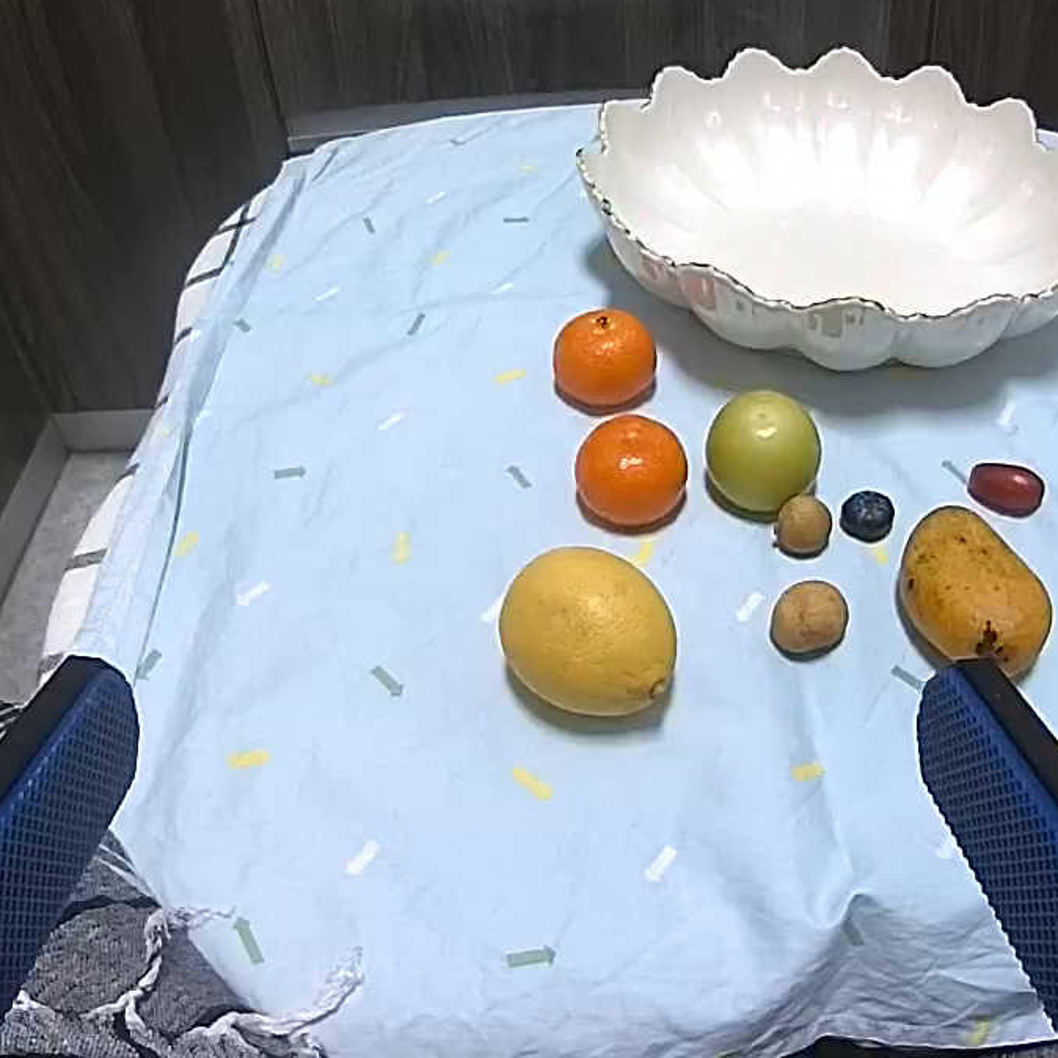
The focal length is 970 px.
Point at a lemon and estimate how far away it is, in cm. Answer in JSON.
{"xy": [586, 631], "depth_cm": 29.8}
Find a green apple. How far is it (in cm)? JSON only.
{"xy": [760, 448], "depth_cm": 37.4}
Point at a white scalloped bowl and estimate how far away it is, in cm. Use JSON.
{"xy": [848, 214], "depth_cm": 55.3}
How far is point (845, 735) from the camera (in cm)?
30.7
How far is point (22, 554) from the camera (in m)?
1.016
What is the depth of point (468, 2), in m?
0.775
